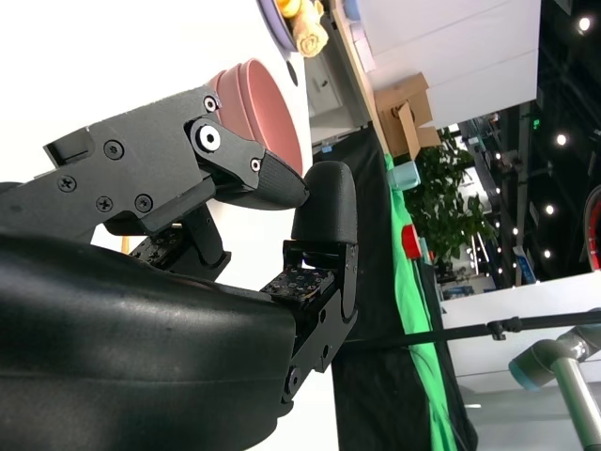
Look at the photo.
Along the camera's viewing axis, the spot at column 508, row 241 is 4.89 m out.
The picture puts the spot at column 553, row 208 at a depth of 4.66 m.
The camera depth at the spot at column 406, row 426 is 0.76 m.
In the comparison between the spot at column 579, row 70 and the spot at column 470, row 406, the closer to the camera is the spot at column 470, row 406.
Measured from the camera, the spot at column 446, row 255 is 3.69 m away.
